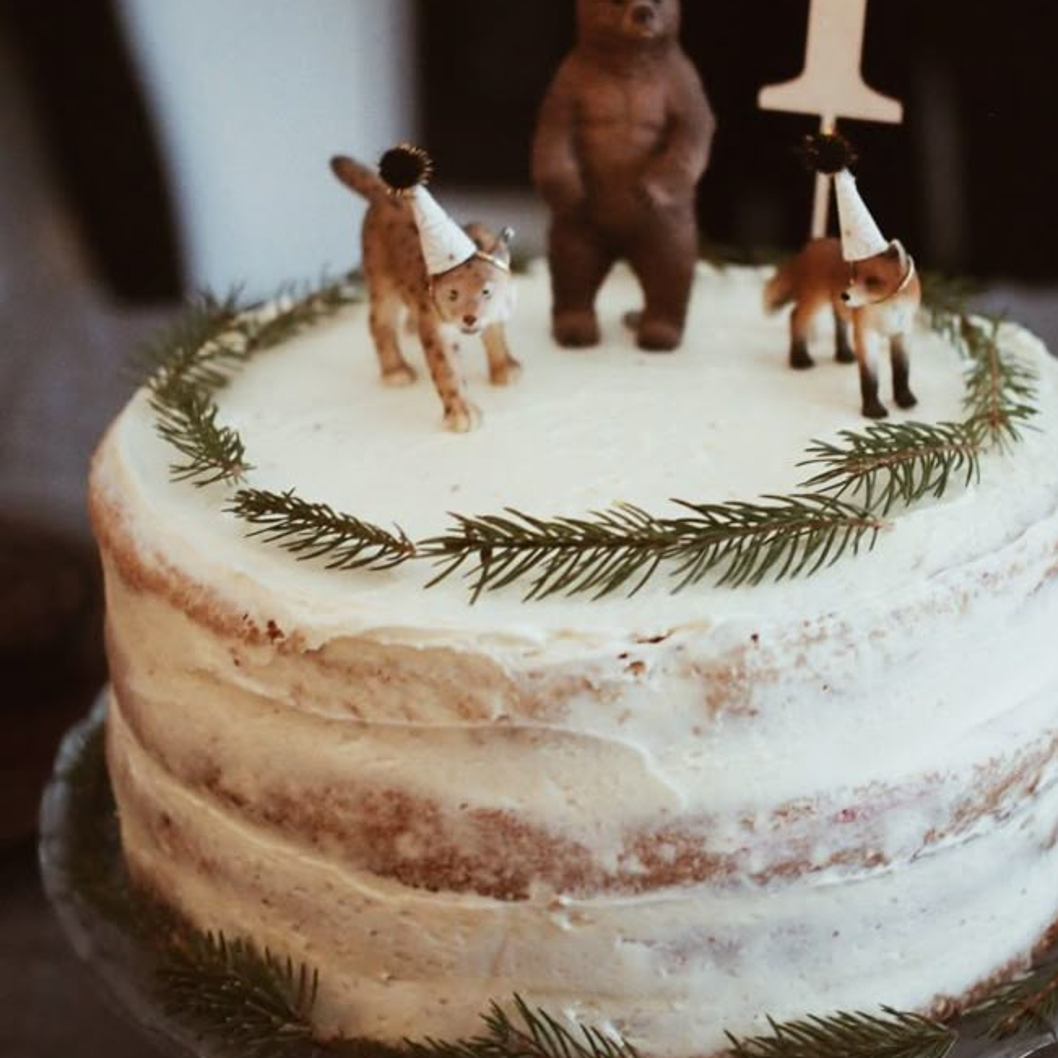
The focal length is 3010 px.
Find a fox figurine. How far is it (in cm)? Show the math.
Position in the image: (854, 309)
Opposite edges: (802, 247), (915, 405)
Span in pixels = sqrt((915 - 802)^2 + (405 - 247)^2) = 194 px
Real span: about 4.3 cm
Distance = focal length * real span / span in pixels = 3010 * 4.3 / 194 = 66.7 cm
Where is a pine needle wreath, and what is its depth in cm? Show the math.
Position in the image: (621, 529)
Opposite edges: (176, 465), (972, 478)
Span in pixels = sqrt((972 - 176)^2 + (478 - 465)^2) = 796 px
Real span: about 16.7 cm
Distance = focal length * real span / span in pixels = 3010 * 16.7 / 796 = 63.1 cm
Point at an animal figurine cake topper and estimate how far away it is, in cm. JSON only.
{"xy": [623, 119], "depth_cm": 69.7}
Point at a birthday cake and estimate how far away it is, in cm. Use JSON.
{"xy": [611, 602], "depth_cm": 60.7}
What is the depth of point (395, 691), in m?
0.607
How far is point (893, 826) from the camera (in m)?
0.623
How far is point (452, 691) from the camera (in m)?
0.602
